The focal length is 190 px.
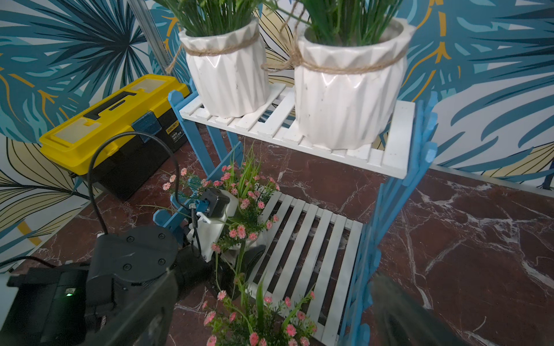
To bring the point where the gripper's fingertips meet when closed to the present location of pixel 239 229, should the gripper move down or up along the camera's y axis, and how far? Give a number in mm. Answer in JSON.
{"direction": "down", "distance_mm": 22}

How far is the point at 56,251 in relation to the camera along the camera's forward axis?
464 millimetres

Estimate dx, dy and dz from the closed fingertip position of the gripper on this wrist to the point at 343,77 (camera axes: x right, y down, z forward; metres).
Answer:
(0.050, -0.113, 0.043)

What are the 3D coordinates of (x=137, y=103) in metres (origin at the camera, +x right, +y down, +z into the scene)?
(-0.354, -0.164, 0.508)

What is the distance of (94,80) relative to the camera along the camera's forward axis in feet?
1.817

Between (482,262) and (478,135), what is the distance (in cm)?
26.2

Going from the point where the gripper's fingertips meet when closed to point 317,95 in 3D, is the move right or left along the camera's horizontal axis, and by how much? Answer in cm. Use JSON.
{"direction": "right", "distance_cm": 3.5}

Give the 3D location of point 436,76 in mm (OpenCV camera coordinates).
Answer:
(346, -186, 408)

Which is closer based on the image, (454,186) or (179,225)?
(179,225)

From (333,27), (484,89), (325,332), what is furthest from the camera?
(484,89)

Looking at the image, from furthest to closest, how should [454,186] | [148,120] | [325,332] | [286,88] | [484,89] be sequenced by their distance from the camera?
[148,120] > [454,186] > [484,89] > [325,332] > [286,88]

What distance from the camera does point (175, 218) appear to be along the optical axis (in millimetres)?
312

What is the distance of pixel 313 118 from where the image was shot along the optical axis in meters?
0.170

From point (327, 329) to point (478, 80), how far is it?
0.519 m

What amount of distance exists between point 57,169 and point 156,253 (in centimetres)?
59.4

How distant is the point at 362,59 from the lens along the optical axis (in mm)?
129

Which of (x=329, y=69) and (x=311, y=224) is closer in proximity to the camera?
(x=329, y=69)

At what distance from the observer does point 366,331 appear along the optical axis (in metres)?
0.188

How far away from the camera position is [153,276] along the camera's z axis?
17.7 centimetres

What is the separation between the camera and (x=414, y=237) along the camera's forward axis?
15.61 inches

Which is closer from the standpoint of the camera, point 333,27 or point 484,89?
point 333,27

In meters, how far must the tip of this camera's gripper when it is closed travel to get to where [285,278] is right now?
0.292

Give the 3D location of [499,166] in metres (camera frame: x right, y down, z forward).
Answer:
(0.541, -0.010, 0.463)

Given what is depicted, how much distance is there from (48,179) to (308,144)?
2.366 ft

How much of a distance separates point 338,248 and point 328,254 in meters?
0.025

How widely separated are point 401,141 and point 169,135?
0.621 m

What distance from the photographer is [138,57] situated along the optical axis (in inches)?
25.22
